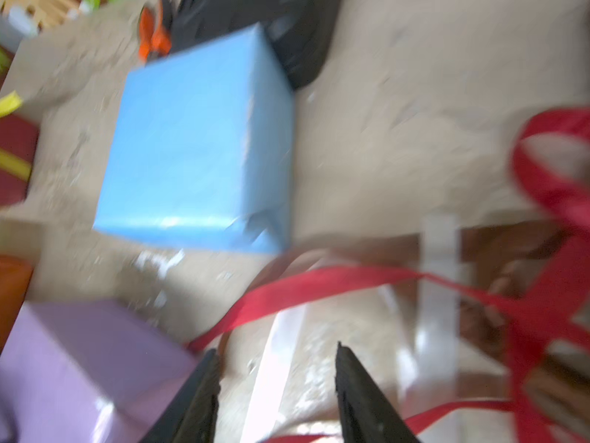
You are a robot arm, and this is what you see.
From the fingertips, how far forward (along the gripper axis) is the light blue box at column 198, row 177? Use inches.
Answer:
about 3.5 in
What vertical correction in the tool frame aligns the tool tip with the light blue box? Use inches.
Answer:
up: 1.6 in
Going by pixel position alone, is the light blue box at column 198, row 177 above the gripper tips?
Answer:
yes
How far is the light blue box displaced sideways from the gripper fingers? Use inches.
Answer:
left: 2.0 in
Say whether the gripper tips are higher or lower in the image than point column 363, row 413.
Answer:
higher
